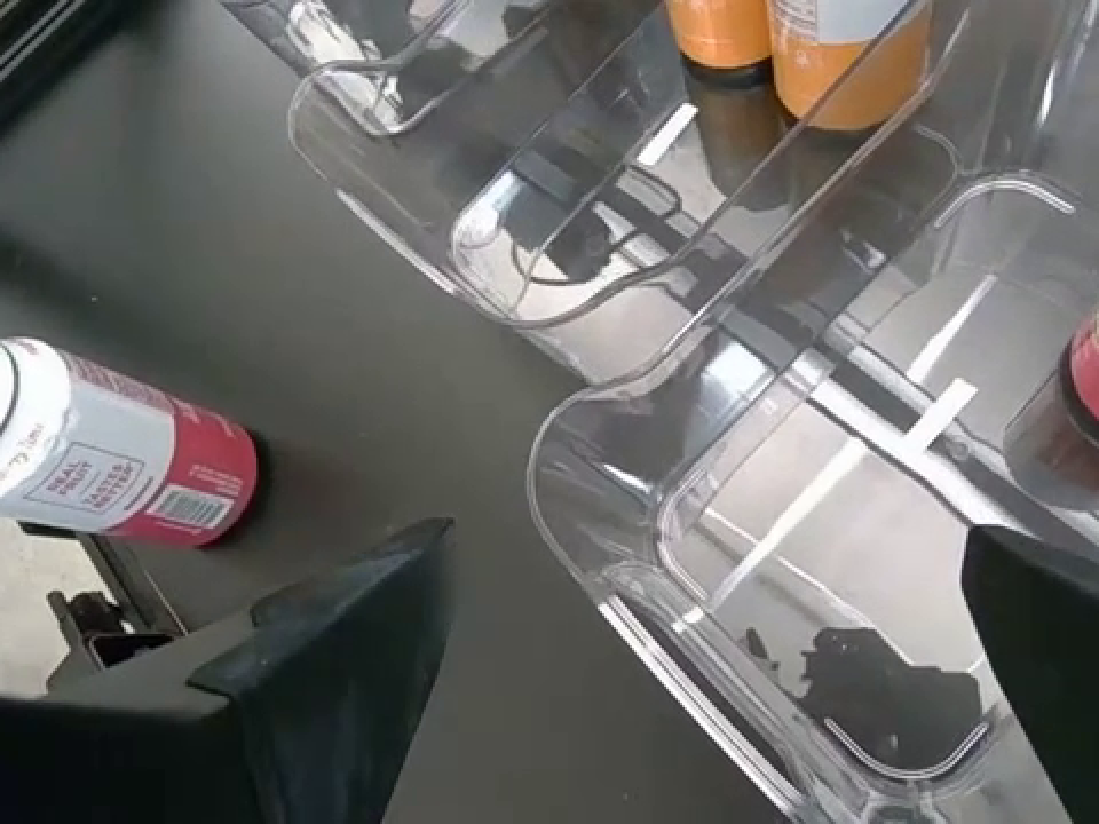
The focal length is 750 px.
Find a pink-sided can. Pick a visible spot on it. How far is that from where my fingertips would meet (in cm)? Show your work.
Where the fingertips would meet: at (715, 543), depth ≈ 10.9 cm
Pink-sided can: at (53, 445), depth ≈ 26.1 cm
Ahead = object depth − fingertip depth = 26.1 − 10.9 = 15.2 cm
Right of the fingertips ≈ -21.9 cm
Down from the fingertips ≈ -0.9 cm
Straight-line distance = √(ahead² + right² + down²) = √(15.2² + (-21.9)² + (-0.9)²) = 26.7 cm
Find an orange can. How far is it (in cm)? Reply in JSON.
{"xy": [807, 46], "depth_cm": 29.4}
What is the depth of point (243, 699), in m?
0.06
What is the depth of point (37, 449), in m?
0.26
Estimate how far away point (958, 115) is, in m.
0.29
